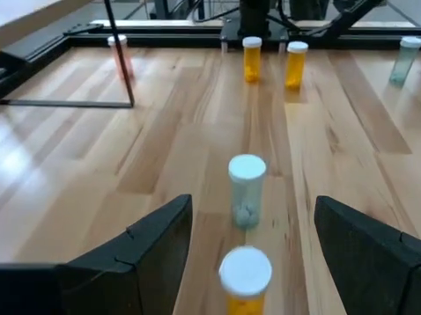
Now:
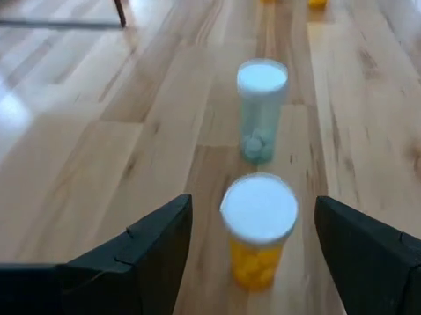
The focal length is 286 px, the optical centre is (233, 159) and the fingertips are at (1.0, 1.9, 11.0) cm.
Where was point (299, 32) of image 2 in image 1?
[278, 112]
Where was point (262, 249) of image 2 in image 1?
[249, 299]
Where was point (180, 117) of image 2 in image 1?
[182, 187]
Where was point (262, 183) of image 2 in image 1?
[248, 253]
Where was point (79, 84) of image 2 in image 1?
[97, 159]
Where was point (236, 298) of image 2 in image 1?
out of view
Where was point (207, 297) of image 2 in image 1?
out of view
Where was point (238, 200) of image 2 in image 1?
[232, 267]
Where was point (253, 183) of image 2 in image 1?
[242, 253]
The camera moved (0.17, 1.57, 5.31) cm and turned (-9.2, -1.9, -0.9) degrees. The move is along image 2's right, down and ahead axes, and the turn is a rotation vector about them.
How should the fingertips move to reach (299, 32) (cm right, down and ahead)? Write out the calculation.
In image 1: (278, 112)
Lens distortion: small
With the camera's turn undone = (278, 112) rotated by (9.2, 1.9, 0.9) degrees = (291, 64)
Parallax in y = 64 - 32 = 32 px
Pixels from centre = 64 - 159 = -95 px
Depth = (focal length * move down - pixels from centre * move ahead) / parallax = (286 * 1.57 - (-95) * 5.31) / 32 = (449.02 - (-504.45)) / 32 = 953.47 / 32 = 29.8 cm
Right of the camera = (x - centre x) * depth / focal length = (299 - 233) * 29.8 / 286 = 6.9 cm
Down from the camera = (y - centre y) * depth / focal length = (32 - 159) * 29.8 / 286 = -13.2 cm
Offset = (right, down, depth) - fingertips = (6.9, -13.2, 29.8) - (1.0, 1.9, 11.0) = (5.9, -15.1, 18.8) cm
Is that point where the fingertips would close? no
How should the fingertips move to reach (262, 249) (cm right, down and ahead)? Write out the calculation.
In image 1: (249, 299)
Lens distortion: small
With the camera's turn undone = (249, 299) rotated by (9.2, 1.9, 0.9) degrees = (256, 246)
Parallax in x = 256 - 262 = -6 px, too small to triangulate
Depth ≈ 10.1 cm
Right of the camera = (x - centre x) * depth / focal length = (262 - 233) * 10.1 / 286 = 1.0 cm
Down from the camera = (y - centre y) * depth / focal length = (249 - 159) * 10.1 / 286 = 3.2 cm
Offset = (right, down, depth) - fingertips = (1.0, 3.2, 10.1) - (1.0, 1.9, 11.0) = (0.0, 1.3, -0.9) cm
Is that point where the fingertips would close? yes
